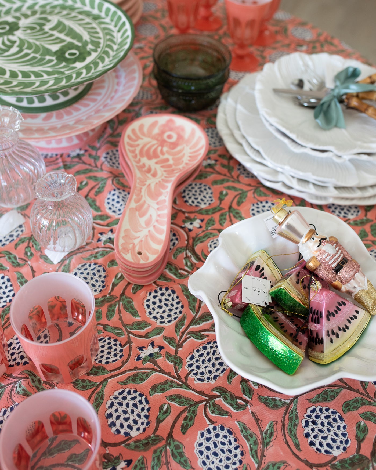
What distance is the pink scalloped cake stand located at <88, 106> from the camera at?
0.790 m.
Work out which of the clear glass candle holder located at <60, 213> and the stacked green glass bowl located at <191, 70> is closer to the camera.
The clear glass candle holder.
How far away does the pink frosted drinking glass located at <56, 325> sit from the point where this was shot?
0.639 m.
Has the watermelon slice ornament located at <333, 326> got more than 0.27 m of space between it and the camera? Yes or no?
Yes.
Estimate, in the real 3D scene, the distance from the stacked green glass bowl located at <191, 70> to the clear glass candle holder located at <60, 213>.
0.338 m.
The spot at pixel <201, 149> is it farther from camera than the spot at pixel <62, 360>? Yes or no?
Yes.
